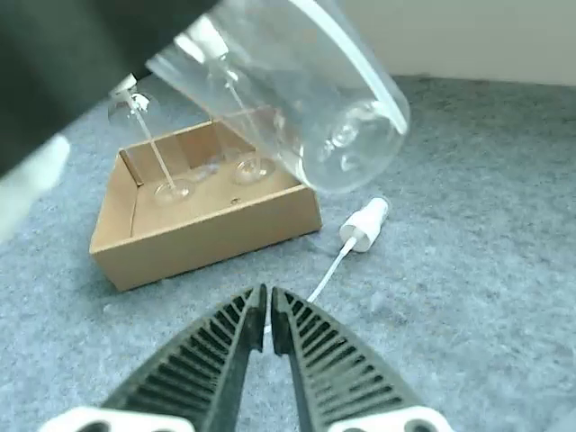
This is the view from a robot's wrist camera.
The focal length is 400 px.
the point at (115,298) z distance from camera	0.284 m.
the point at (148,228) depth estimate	0.337 m.
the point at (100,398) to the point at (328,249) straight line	0.160 m.
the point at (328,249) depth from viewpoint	0.277 m.
